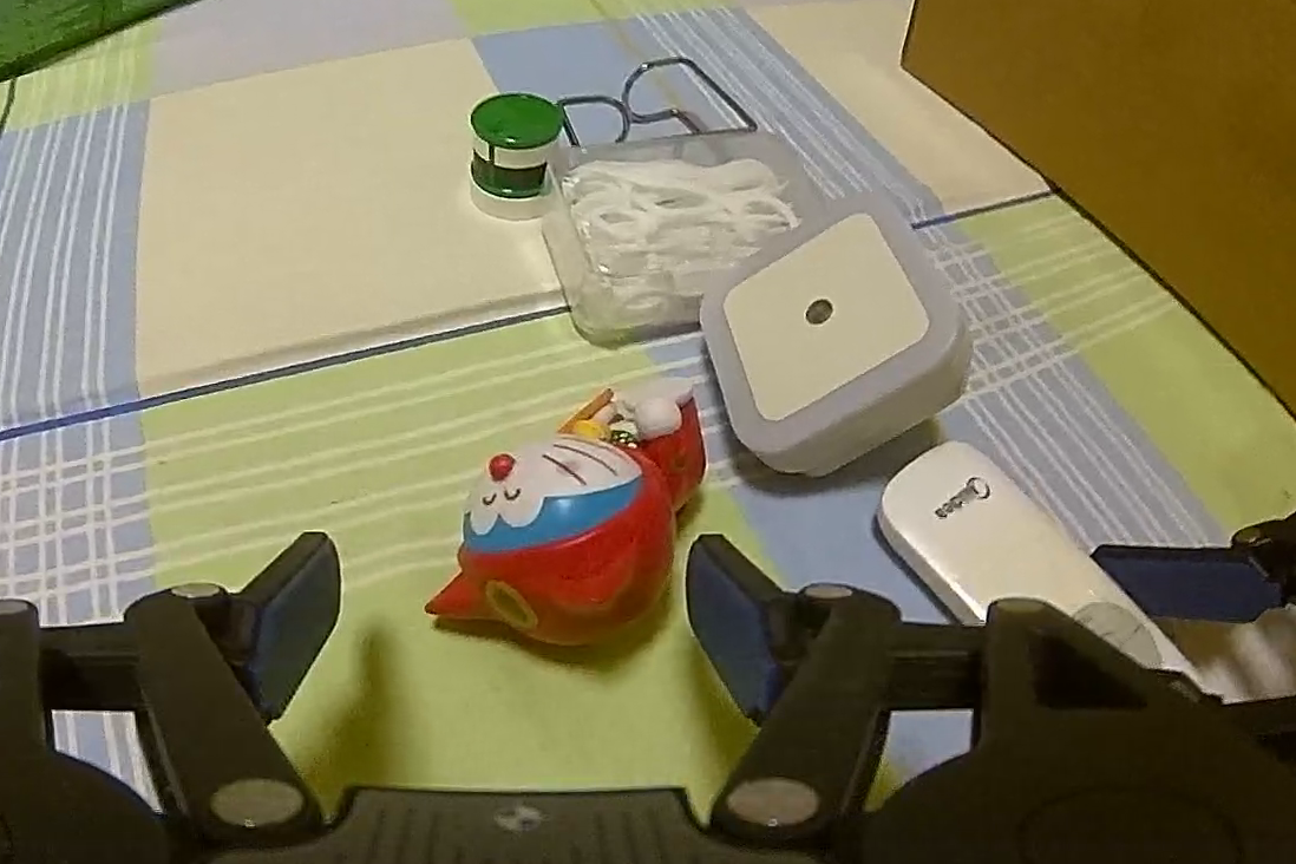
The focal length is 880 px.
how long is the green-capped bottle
Probably 1.7 inches.
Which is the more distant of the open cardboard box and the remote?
The open cardboard box is further.
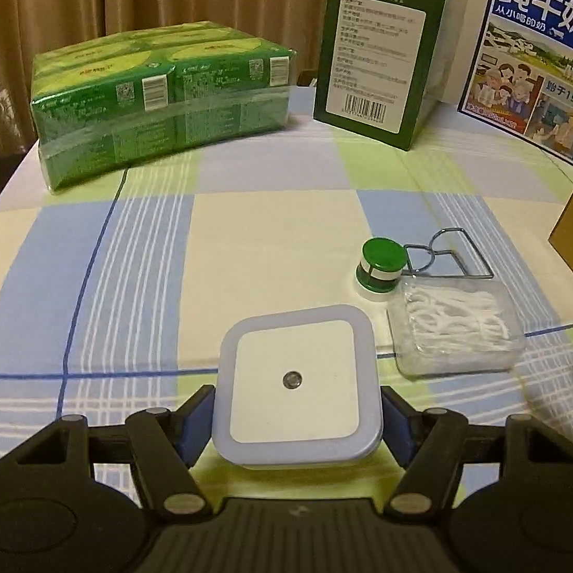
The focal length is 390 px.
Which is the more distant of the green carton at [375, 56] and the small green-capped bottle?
The green carton is further.
